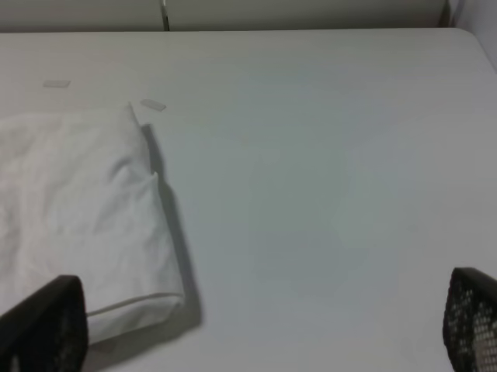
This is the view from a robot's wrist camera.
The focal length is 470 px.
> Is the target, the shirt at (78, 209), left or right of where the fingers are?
left
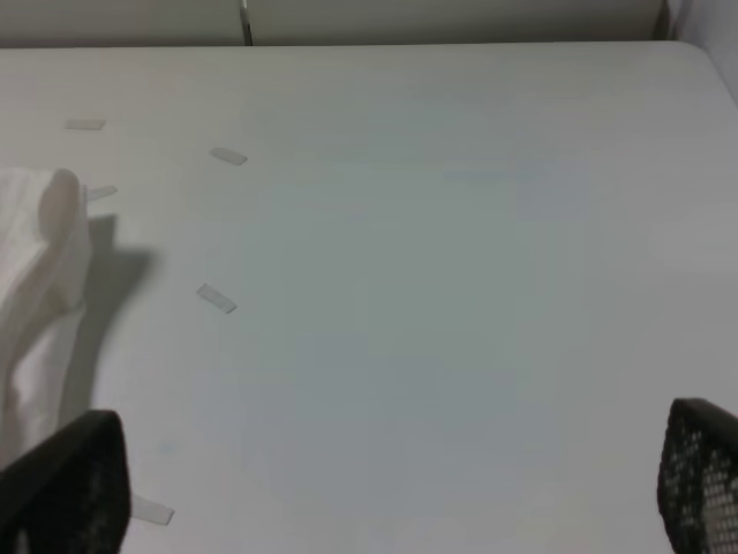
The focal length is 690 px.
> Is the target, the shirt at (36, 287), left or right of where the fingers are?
left
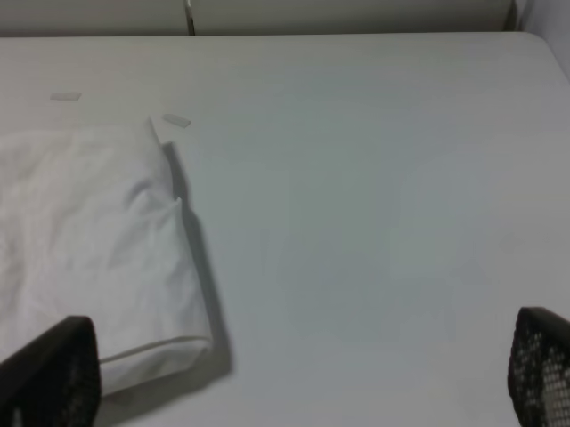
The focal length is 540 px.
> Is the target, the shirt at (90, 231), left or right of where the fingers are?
left
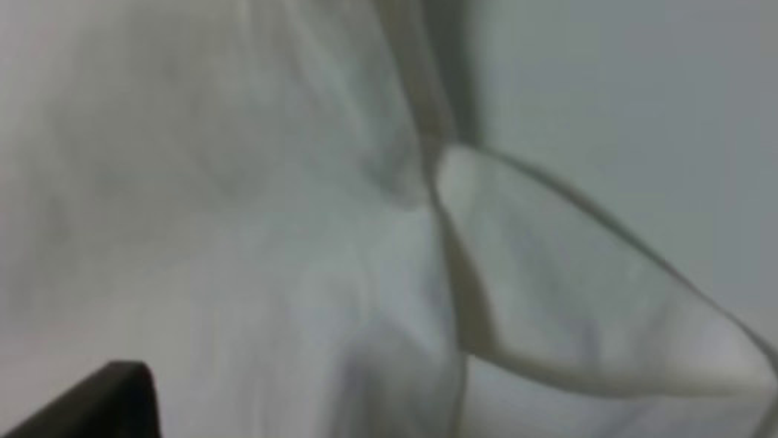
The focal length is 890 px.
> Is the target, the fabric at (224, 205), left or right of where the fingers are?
left
